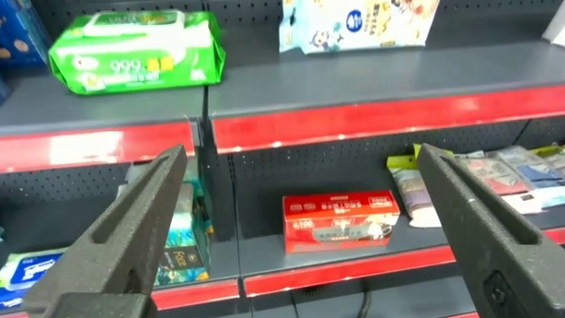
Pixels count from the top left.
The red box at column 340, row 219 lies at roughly 24.2 inches from the camera.
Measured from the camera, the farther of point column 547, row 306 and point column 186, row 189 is point column 186, row 189.
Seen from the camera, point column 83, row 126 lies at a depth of 13.3 inches.
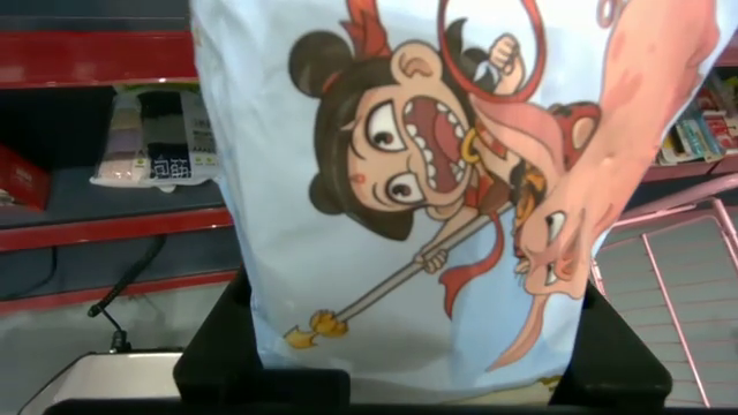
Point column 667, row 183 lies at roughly 35.8 inches from the camera.
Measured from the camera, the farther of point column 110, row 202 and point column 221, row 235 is point column 221, row 235.
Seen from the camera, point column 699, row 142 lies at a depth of 34.0 inches.
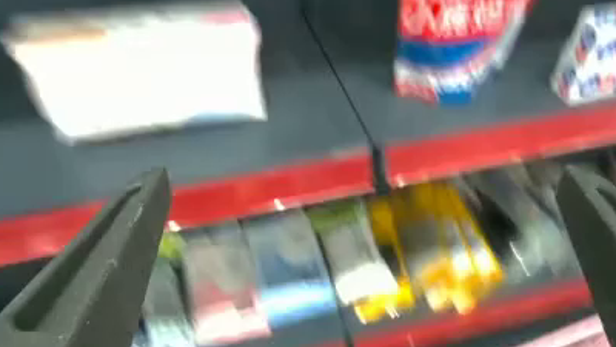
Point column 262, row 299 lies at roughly 31.1 inches from the camera.
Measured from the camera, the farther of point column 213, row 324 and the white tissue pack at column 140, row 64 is point column 213, row 324.
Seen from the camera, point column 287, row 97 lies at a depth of 21.9 inches.
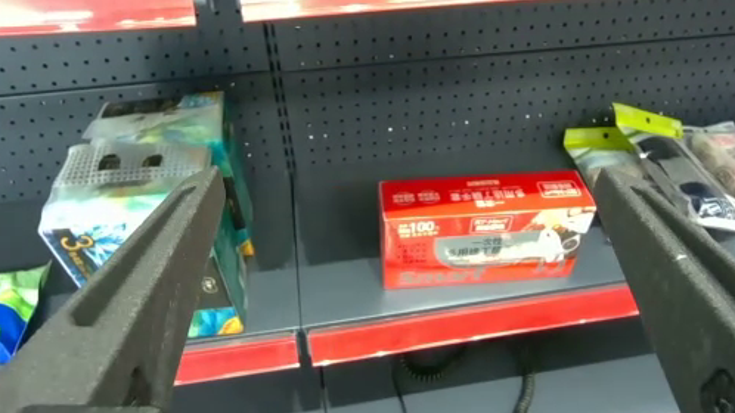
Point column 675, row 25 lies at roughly 26.8 inches from the camera.
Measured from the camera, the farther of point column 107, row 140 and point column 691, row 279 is point column 107, row 140.
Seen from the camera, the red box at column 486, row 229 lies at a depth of 21.3 inches.
